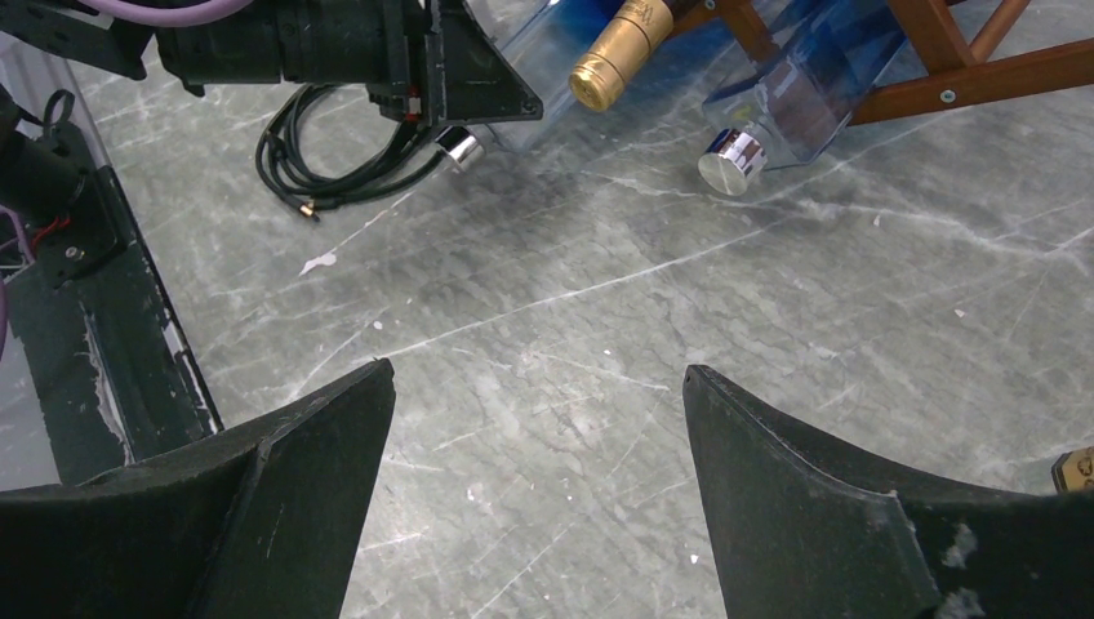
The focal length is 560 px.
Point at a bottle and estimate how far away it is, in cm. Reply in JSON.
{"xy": [781, 112], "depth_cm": 31.5}
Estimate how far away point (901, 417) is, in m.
0.326
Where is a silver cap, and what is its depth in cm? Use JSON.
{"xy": [734, 157], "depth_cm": 31.9}
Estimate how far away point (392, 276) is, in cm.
43.1
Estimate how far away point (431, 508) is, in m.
0.356
